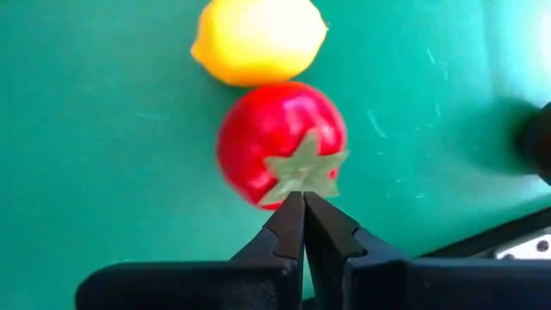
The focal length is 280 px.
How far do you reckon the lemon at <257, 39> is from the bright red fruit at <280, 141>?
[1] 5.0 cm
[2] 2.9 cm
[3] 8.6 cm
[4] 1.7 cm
1
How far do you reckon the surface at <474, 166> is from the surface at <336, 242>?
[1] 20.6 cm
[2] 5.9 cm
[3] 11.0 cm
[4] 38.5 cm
1
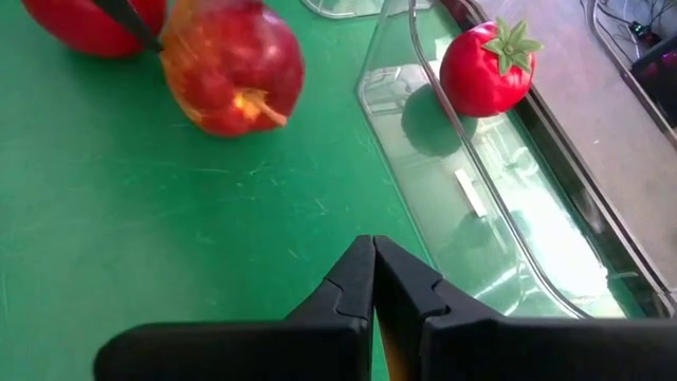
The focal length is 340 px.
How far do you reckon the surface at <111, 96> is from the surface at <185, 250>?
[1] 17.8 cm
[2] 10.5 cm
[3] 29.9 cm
2
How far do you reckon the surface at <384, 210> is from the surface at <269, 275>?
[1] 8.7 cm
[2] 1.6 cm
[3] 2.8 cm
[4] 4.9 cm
1
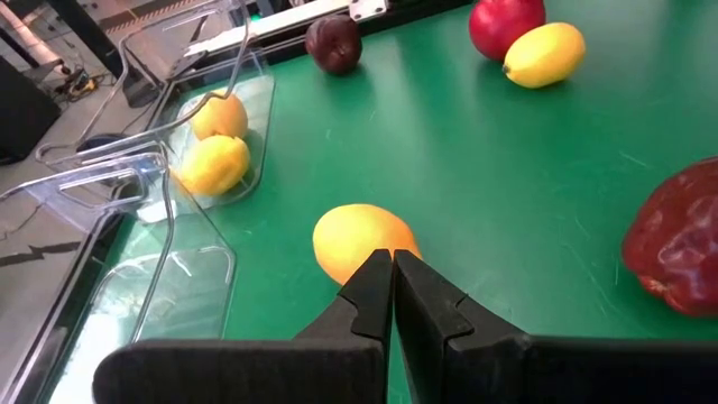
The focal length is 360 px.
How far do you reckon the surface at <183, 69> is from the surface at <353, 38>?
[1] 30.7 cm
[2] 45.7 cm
1
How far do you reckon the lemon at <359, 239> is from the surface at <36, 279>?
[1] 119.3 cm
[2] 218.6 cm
2
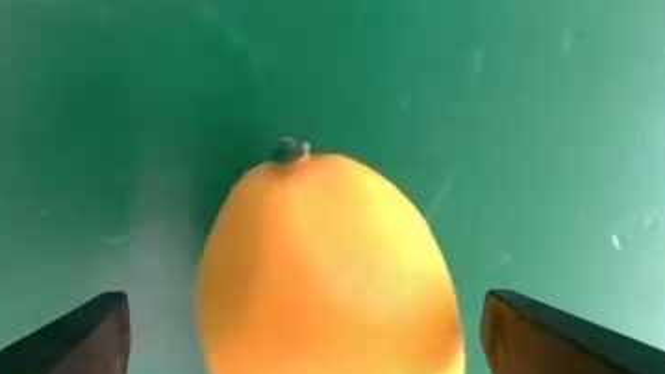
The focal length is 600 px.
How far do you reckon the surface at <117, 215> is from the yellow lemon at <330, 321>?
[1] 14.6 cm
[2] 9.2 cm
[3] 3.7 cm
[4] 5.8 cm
4
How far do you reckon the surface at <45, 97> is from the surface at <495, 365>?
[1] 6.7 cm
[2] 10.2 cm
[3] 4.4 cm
2
